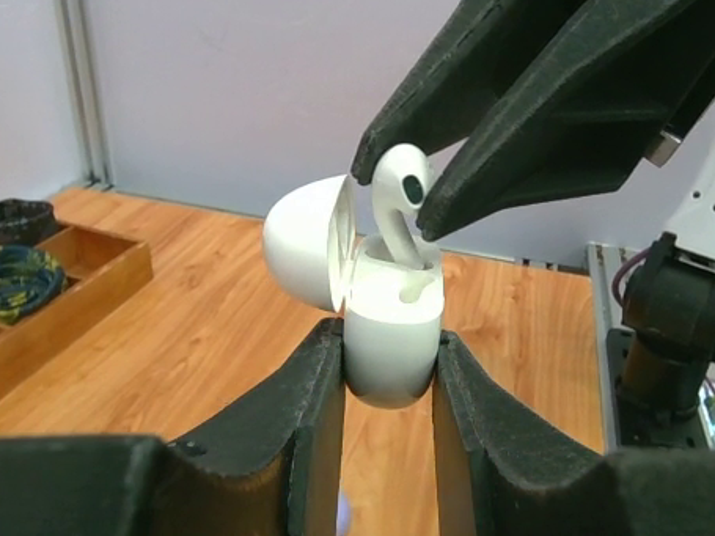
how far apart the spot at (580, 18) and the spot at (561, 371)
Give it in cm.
48.3 cm

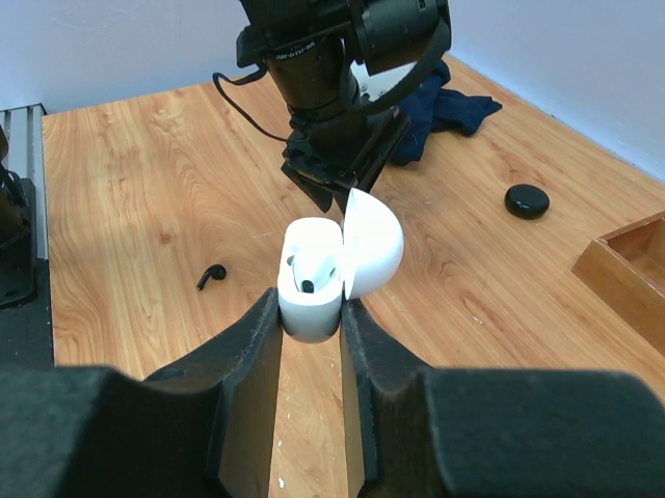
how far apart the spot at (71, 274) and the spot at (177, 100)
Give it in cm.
35.8 cm

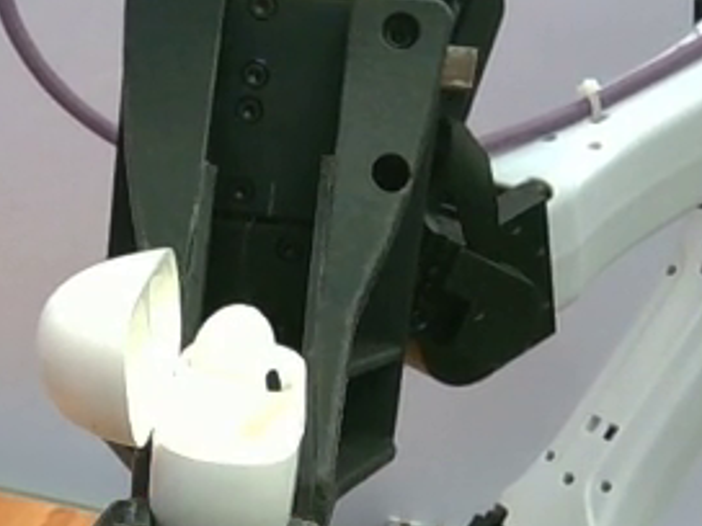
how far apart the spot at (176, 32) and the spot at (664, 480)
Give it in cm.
36.5 cm

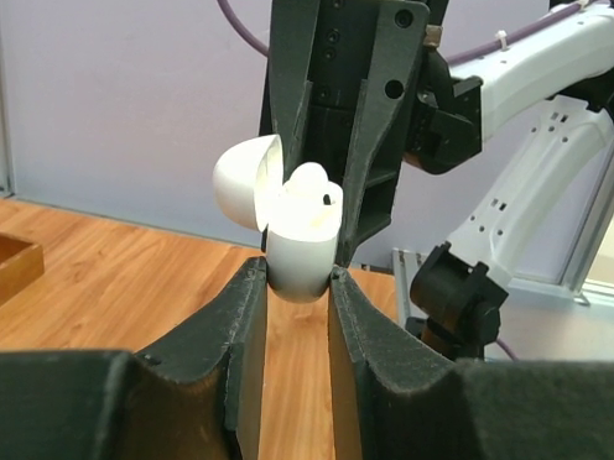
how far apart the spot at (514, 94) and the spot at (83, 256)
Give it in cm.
58.3 cm

